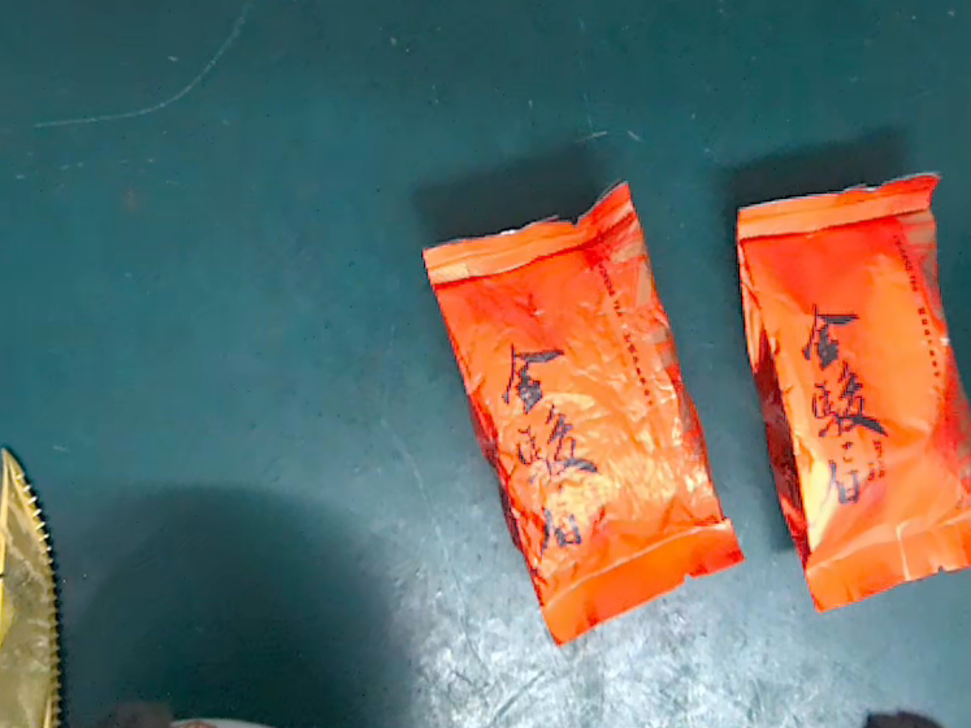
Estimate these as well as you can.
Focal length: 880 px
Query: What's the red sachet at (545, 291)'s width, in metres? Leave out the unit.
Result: 0.050
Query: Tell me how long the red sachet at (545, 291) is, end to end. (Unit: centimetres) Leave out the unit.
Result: 9.3
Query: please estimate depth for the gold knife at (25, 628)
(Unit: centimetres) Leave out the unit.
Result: 21.9
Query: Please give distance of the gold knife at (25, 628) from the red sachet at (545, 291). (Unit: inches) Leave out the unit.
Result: 6.0
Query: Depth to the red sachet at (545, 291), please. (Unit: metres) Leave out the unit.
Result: 0.211
